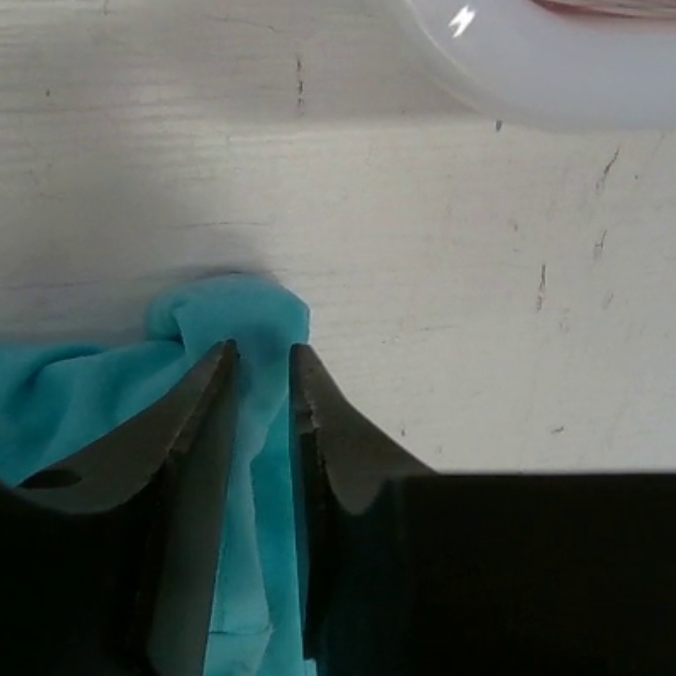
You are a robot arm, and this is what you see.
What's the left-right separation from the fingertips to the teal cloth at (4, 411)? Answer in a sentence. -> For the fingers to line up with the teal cloth at (4, 411), the hand should shift 2.4 in to the left.
